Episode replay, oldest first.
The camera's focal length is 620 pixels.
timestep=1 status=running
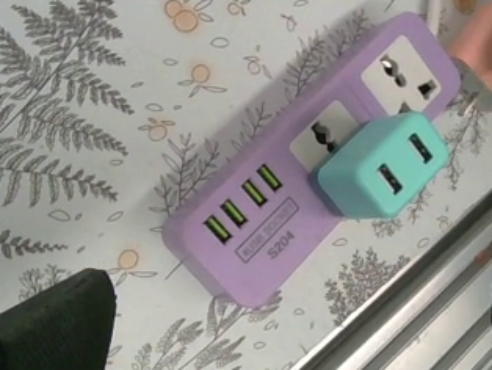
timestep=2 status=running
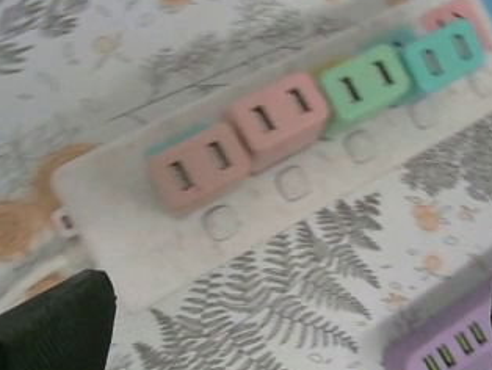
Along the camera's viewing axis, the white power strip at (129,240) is 29.4 centimetres out.
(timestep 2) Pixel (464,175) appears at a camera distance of 36.1 centimetres.
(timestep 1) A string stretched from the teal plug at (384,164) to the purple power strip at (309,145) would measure 4.8 centimetres.
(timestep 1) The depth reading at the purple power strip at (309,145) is 26.6 centimetres.
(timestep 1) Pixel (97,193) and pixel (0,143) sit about 4.2 centimetres from each other.
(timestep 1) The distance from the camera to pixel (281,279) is 25.8 centimetres.
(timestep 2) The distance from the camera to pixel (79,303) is 13.0 centimetres.
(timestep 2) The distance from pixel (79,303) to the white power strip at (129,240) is 16.6 centimetres.
